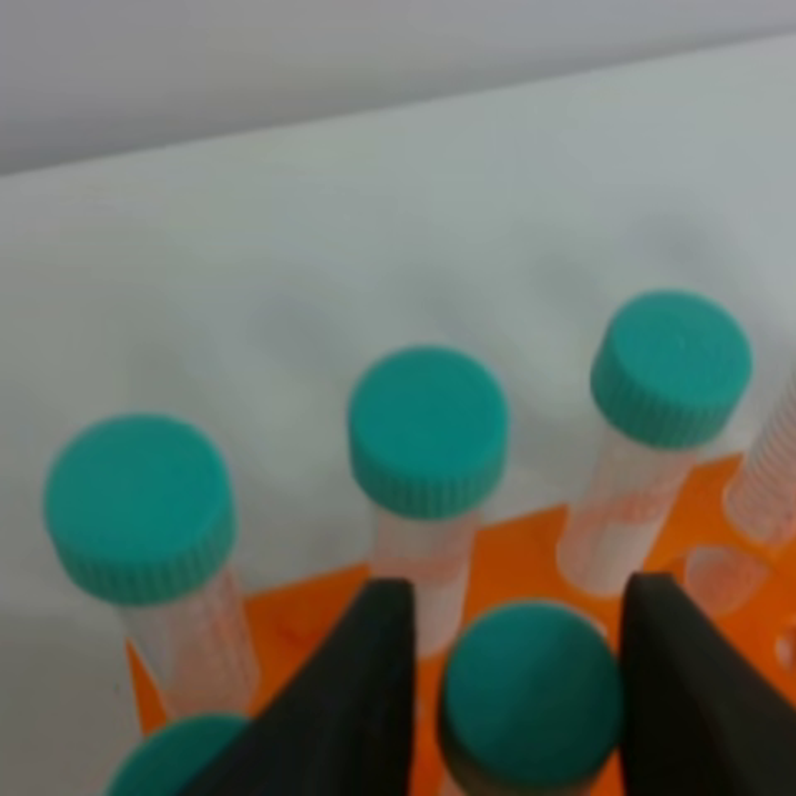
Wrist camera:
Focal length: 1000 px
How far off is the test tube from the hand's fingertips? About 2 cm.
